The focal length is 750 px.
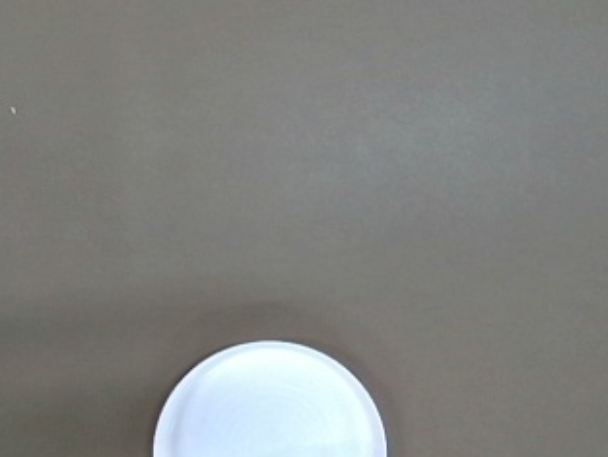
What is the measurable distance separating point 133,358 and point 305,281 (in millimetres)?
153

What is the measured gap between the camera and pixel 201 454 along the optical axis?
0.598 meters

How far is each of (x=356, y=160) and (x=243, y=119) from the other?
94mm

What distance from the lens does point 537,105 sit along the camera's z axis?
1.971 ft

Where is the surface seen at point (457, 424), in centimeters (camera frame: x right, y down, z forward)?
(12.4, 15.9, 60.7)

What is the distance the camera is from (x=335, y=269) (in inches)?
23.64

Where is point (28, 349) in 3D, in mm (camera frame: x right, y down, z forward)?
(-223, 97, 596)

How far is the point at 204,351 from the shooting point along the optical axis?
1.967 ft

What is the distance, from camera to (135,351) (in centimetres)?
59.8

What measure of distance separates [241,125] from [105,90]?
0.111 metres

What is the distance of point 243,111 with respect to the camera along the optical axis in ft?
1.950

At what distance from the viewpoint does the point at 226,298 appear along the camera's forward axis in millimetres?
599

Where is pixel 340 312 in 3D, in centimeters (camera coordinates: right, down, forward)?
(2.9, 6.7, 60.2)

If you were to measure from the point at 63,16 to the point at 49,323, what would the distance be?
243mm

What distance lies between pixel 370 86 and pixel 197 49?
5.46 inches

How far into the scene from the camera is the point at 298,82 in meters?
0.595

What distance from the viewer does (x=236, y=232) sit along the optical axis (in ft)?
1.960

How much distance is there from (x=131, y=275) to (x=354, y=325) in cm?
18.3
